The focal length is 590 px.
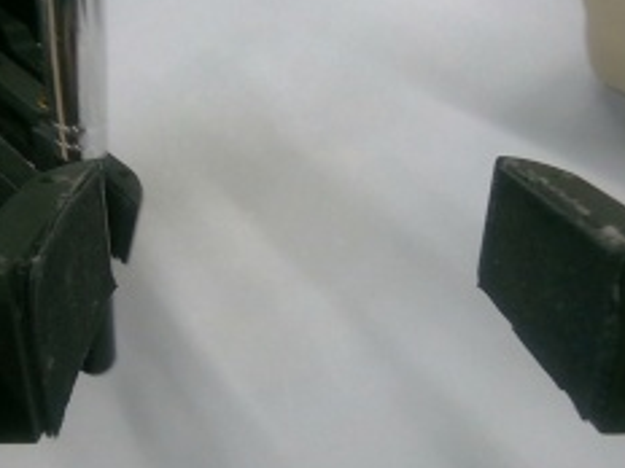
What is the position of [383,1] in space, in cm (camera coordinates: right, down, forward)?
(3.6, -11.9, 29.9)

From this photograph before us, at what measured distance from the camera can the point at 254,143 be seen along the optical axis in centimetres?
27.7

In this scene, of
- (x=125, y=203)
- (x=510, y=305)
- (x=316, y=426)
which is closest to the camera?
(x=510, y=305)

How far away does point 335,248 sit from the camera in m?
0.223

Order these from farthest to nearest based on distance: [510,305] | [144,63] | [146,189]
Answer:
[144,63]
[146,189]
[510,305]

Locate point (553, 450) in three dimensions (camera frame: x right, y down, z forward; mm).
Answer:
(61, 55, 158)

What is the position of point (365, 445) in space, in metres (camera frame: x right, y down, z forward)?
(0.015, 0.063, 0.177)

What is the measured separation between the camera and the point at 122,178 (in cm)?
14.7

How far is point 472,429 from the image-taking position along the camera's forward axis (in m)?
0.168

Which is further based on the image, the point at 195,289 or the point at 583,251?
the point at 195,289

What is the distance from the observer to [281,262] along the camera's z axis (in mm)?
229

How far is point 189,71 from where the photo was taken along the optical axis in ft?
1.114

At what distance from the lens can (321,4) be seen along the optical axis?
32.1cm

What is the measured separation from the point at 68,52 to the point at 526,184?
9.3 centimetres

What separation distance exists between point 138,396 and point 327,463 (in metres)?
0.083

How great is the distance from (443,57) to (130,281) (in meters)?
0.169

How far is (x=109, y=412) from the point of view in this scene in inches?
8.76

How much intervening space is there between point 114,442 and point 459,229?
0.147m

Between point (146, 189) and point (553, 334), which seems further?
point (146, 189)

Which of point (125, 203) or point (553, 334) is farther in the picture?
point (125, 203)

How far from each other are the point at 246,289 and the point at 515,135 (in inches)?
4.52

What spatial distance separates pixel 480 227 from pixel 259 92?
0.145 m

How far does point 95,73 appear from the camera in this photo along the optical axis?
4.89 inches
